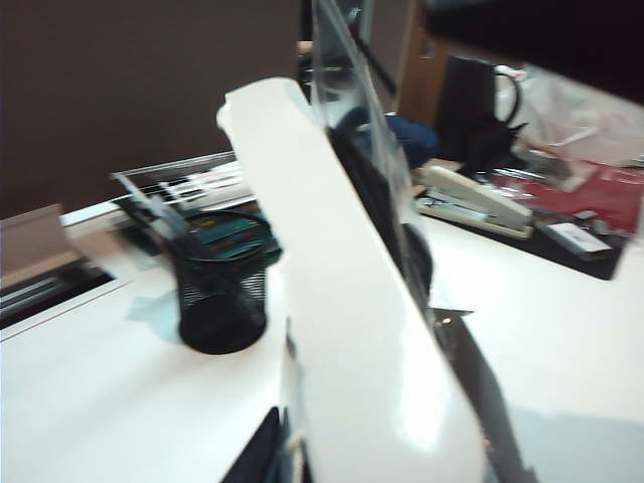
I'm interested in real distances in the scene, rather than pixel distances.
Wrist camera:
Between point column 30, row 424 and point column 107, row 32, the distance is 40 centimetres.
The range from the camera to point column 186, row 123 is 63 centimetres.
The camera is separated from point column 30, row 424 by 33 centimetres.
